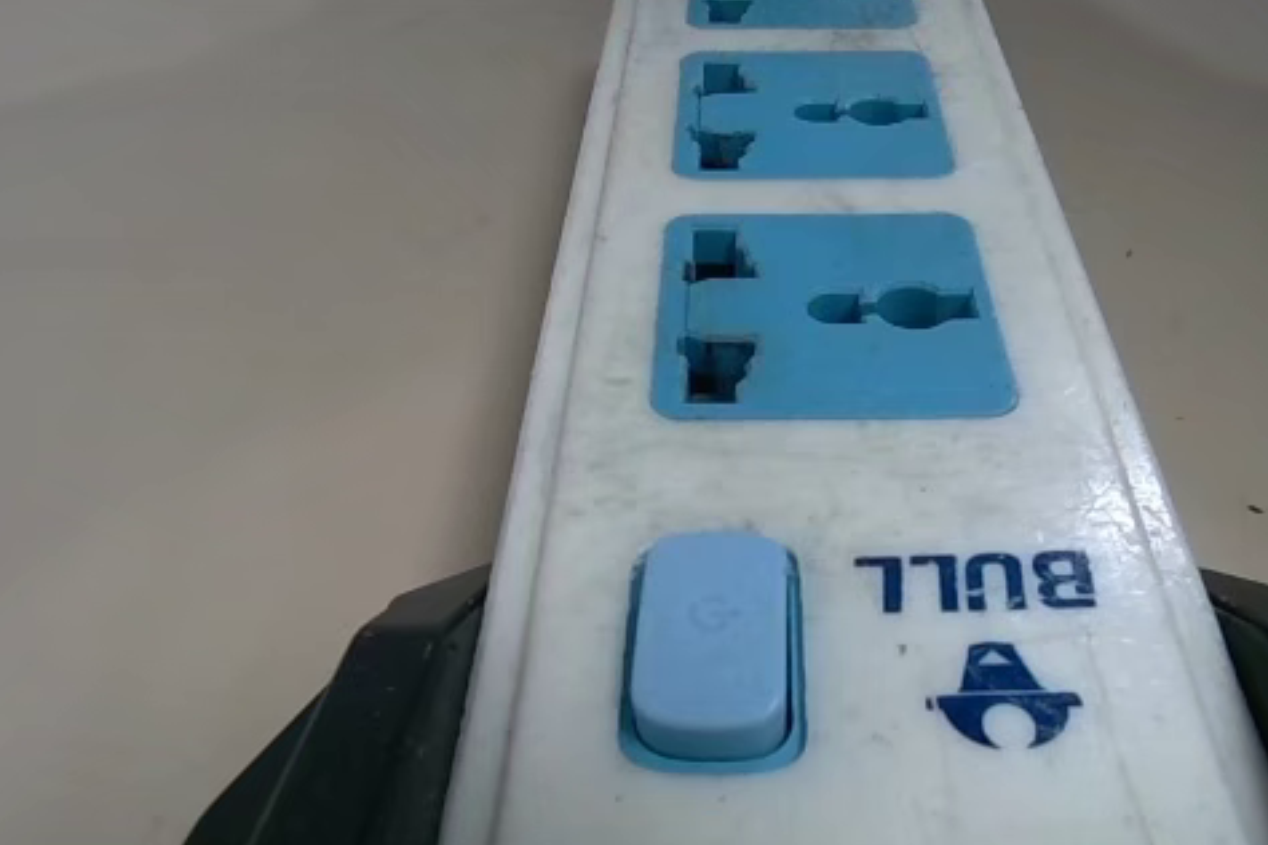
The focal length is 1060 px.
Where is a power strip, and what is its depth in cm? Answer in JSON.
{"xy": [862, 744], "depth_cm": 7.1}
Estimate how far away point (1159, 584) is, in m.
0.079
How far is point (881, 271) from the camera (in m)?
0.108
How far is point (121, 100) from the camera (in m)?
0.190
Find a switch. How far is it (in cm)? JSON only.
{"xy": [712, 677], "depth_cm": 7.1}
